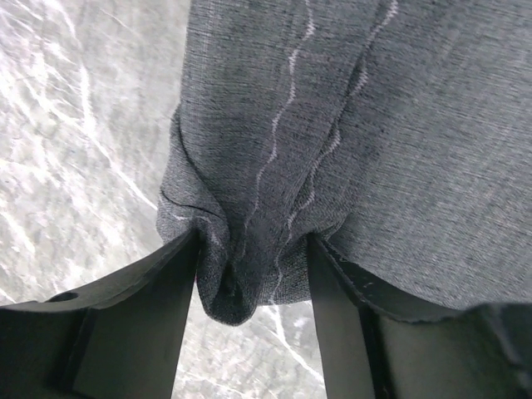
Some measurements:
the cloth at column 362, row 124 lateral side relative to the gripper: right
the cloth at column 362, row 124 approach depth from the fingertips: 0.02 metres
